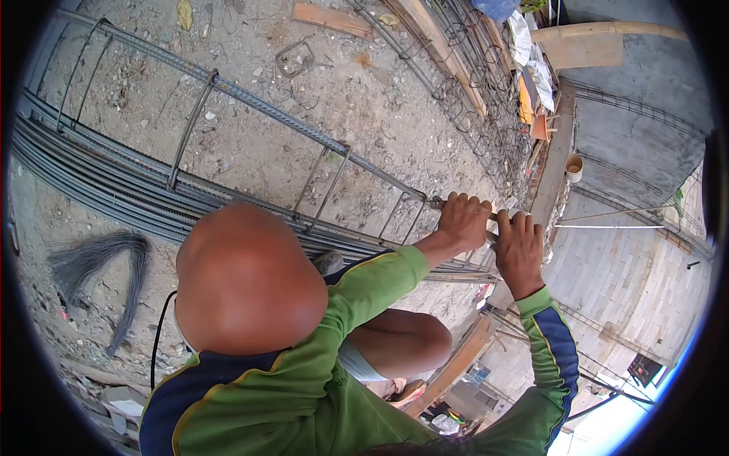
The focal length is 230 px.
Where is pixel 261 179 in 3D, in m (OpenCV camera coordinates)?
(-0.244, -0.029, 0.511)

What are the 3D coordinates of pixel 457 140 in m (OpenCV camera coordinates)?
(0.426, -0.235, 1.000)

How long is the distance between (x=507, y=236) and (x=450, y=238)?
0.342ft

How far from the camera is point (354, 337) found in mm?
411

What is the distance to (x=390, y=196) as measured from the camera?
2.682ft

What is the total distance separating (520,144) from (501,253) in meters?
1.430

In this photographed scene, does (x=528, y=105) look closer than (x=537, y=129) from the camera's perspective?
Yes

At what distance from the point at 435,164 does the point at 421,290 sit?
64.3cm

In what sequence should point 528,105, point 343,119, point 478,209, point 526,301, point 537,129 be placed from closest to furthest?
point 526,301 < point 478,209 < point 343,119 < point 528,105 < point 537,129

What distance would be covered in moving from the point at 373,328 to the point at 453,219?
273mm

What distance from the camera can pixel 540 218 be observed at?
1.873 meters

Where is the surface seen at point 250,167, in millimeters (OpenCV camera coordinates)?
(-264, -56, 491)

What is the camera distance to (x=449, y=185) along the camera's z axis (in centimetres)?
103.7

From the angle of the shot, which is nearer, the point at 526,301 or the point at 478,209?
the point at 526,301

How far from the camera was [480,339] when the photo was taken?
72.82 inches

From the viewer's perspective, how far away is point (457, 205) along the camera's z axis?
407 millimetres

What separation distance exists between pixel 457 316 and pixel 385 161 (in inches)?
65.70

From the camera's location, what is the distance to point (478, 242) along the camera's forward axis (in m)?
0.382

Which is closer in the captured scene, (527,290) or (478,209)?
(527,290)

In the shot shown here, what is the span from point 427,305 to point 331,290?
120.0cm

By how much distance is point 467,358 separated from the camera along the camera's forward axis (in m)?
1.852

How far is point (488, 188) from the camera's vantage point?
130.8cm

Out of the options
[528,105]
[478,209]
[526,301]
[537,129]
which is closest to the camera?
[526,301]
